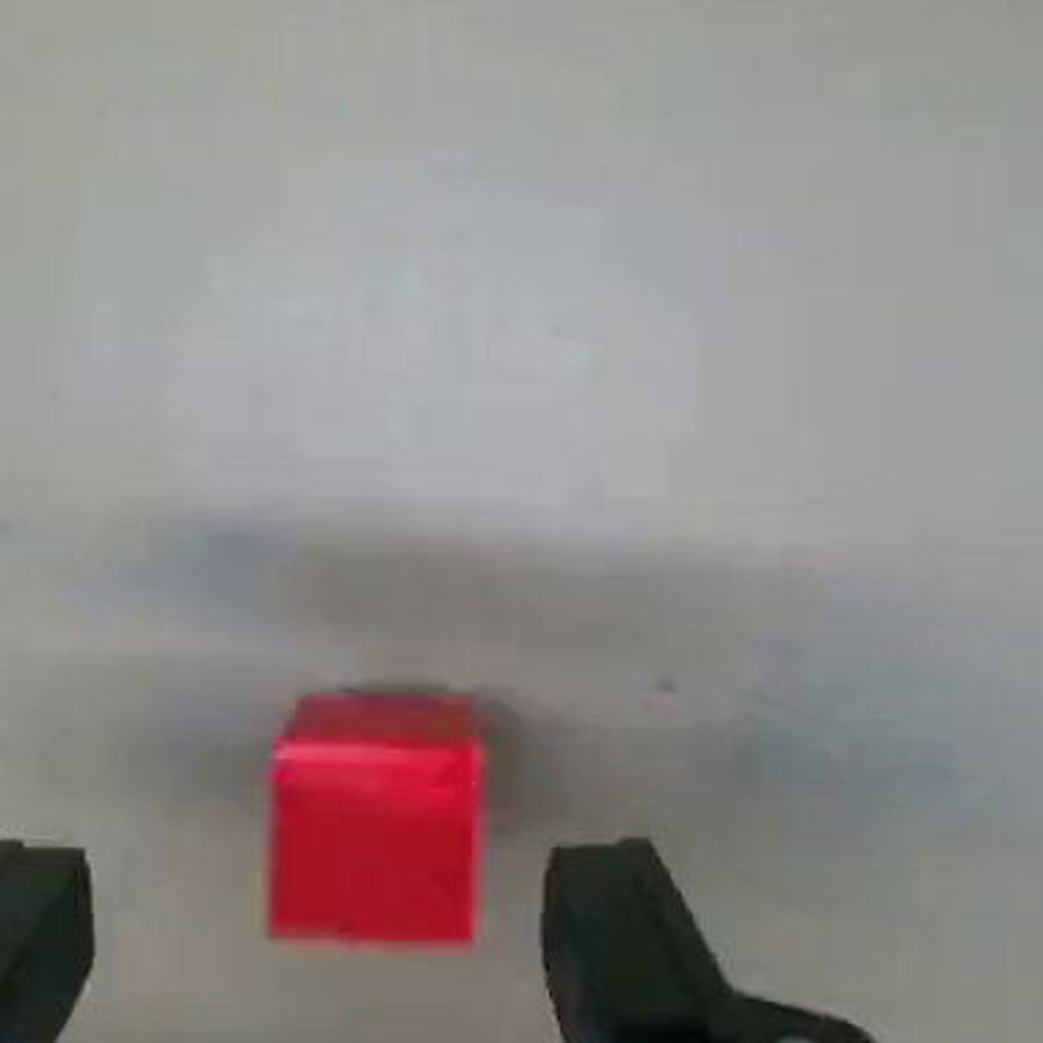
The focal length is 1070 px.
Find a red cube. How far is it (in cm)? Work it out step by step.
Position in the image: (373, 771)
Edge pixels: (275, 814), (479, 821)
Size in the image = √((479 - 275)² + (821 - 814)²) = 204 px
True size ≈ 4.9 cm
Distance from the camera = focal length × true size / size in the image = 1070 × 4.9 / 204 = 25.7 cm
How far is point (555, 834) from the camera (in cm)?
35.4
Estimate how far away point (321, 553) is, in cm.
35.3
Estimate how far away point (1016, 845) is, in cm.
34.7
